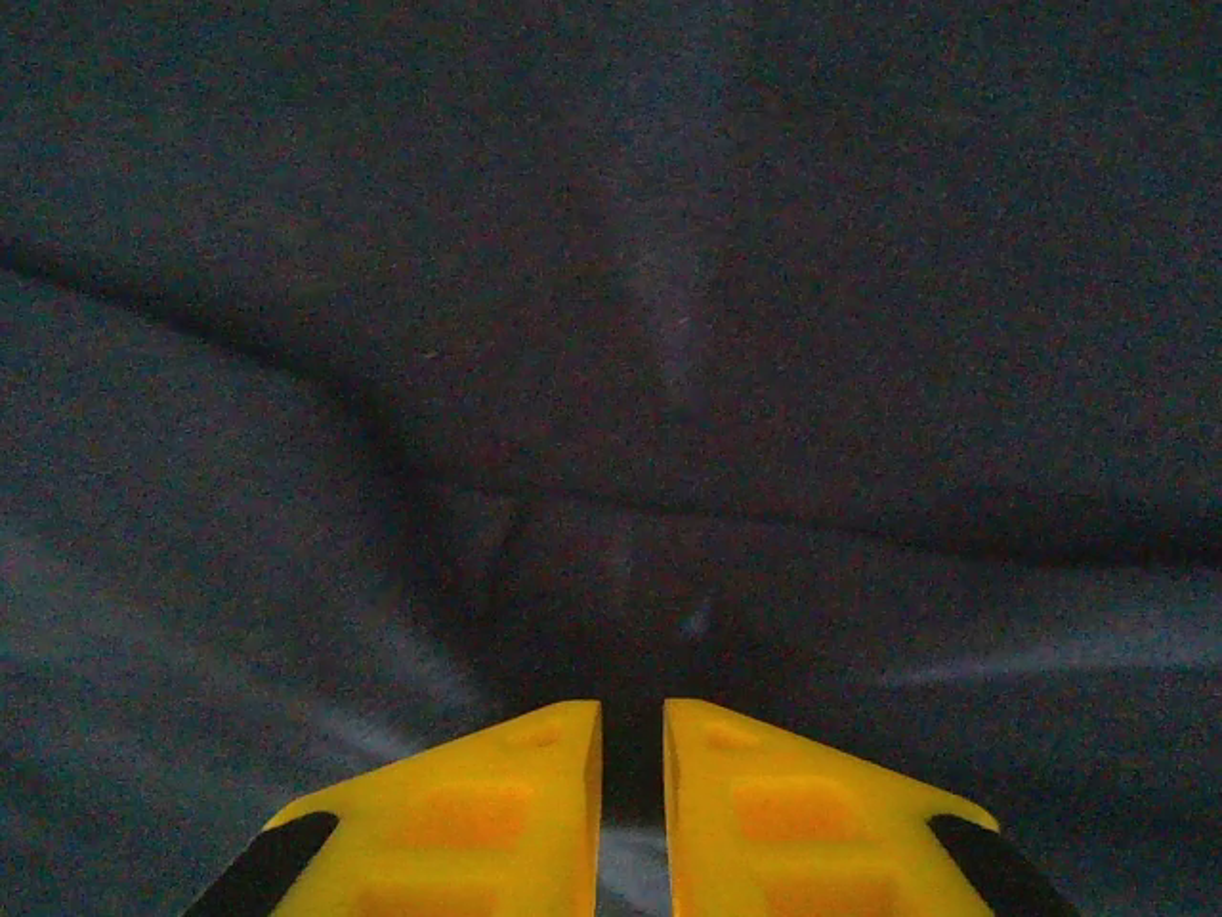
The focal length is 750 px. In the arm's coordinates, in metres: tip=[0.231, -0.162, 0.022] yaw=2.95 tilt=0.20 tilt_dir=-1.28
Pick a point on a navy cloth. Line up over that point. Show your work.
Navy cloth: pixel (573, 287)
Where the gripper would land: (636, 703)
Offset right in the picture ≈ -0.008 m
Offset up in the picture ≈ 0.055 m
Picture right, in the arm's axes = (cos(yaw), sin(yaw)) = (cos(2.95), sin(2.95)) = (-0.982, 0.190)
Picture up, in the arm's axes = (-sin(yaw), cos(yaw)) = (-0.190, -0.982)
Move = offset right × picture right + offset up × picture up = -0.008 × (-0.982, 0.190) + 0.055 × (-0.190, -0.982) = (-0.003, -0.056) m
Goal = tip + move = (0.231, -0.162) + (-0.003, -0.056) = (0.228, -0.218) m
Length of the move = √((-0.003)² + (-0.056)²) = 0.056 m
Lined up already (within 0.02 m)? 0.056 ≥ 0.02, so no
